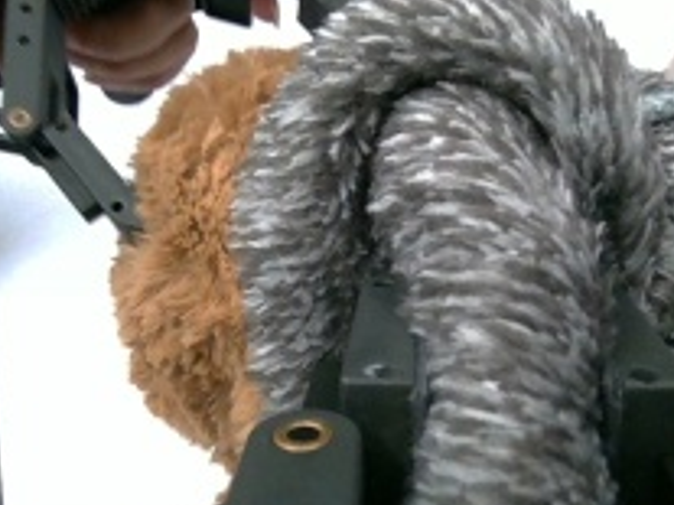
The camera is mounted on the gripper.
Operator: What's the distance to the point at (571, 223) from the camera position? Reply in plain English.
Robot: Roughly 0.082 metres from the viewpoint.
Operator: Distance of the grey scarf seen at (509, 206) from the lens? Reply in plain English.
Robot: Somewhere near 0.080 metres.
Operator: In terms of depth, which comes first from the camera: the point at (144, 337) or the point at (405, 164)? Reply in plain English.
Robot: the point at (405, 164)
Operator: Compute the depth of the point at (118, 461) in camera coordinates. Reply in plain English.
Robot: The camera is 0.261 metres from the point at (118, 461).
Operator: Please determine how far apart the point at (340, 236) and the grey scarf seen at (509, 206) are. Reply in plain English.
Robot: The distance is about 0.025 metres.
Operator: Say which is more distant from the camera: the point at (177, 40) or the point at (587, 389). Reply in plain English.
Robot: The farther one is the point at (177, 40).
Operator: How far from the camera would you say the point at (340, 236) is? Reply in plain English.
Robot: 0.096 metres from the camera.
